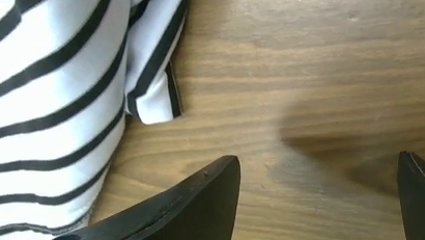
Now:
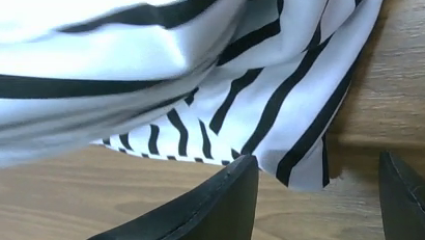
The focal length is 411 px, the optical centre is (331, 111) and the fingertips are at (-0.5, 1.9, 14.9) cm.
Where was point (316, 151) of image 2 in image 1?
[160, 83]
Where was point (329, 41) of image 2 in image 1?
out of view
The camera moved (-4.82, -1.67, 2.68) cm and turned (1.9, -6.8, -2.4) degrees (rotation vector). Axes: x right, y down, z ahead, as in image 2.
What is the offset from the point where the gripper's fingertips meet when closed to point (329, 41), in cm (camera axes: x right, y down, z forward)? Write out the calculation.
Match in image 1: out of view, so can't triangulate
Depth by eye: about 13.7 cm
Right of the camera = (x - centre x) * depth / focal length = (329 - 331) * 13.7 / 411 = -0.1 cm
Down from the camera = (y - centre y) * depth / focal length = (41 - 111) * 13.7 / 411 = -2.3 cm
From the fingertips = (right, down, depth) - fingertips = (-0.1, -2.3, 13.7) - (-0.5, 1.9, 14.9) = (0.4, -4.2, -1.2) cm
Between the fingers? no
